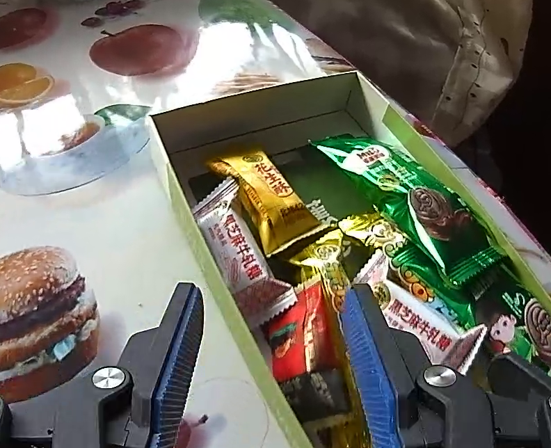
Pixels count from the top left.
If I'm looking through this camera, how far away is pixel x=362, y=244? 224 millimeters.
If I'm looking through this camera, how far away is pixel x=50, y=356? 180 millimeters.
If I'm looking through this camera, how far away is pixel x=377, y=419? 80 millimeters.
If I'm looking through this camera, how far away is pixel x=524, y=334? 174 millimeters.
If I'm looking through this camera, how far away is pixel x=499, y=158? 799 millimeters.
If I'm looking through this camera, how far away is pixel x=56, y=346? 183 millimeters.
